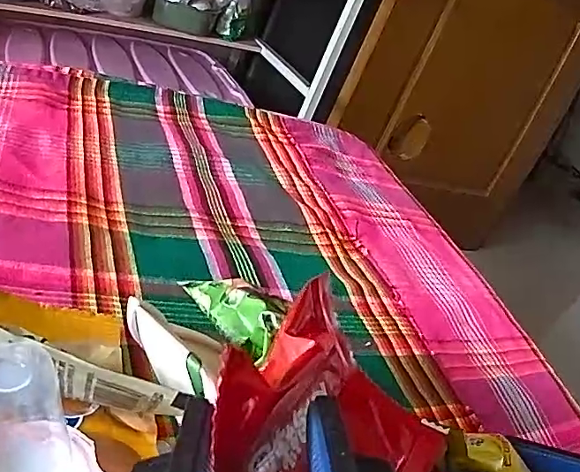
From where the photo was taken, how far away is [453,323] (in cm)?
30.7

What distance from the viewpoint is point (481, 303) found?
1.114ft

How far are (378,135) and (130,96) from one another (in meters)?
0.92

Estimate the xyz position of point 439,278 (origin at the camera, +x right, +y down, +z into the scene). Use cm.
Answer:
(9.7, 2.7, 34.3)

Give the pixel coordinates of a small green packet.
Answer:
(250, 309)

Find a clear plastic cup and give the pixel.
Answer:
(20,444)

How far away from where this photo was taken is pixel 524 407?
0.875ft

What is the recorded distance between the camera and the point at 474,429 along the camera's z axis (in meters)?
0.23

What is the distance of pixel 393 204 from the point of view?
0.41 m

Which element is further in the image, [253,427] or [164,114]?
[164,114]

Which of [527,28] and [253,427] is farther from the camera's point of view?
[527,28]

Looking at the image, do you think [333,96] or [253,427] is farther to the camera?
[333,96]

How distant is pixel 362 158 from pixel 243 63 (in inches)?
35.94

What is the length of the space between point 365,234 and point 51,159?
0.646 ft

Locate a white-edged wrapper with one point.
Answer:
(82,372)

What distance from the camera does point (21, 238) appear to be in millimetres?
222

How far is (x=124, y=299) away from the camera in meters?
0.22

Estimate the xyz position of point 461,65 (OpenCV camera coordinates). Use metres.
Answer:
(0.408, -0.406, 1.206)

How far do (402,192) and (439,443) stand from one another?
1.025 ft

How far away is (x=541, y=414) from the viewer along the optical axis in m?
0.27

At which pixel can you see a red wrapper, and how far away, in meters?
(292, 434), 0.118 meters
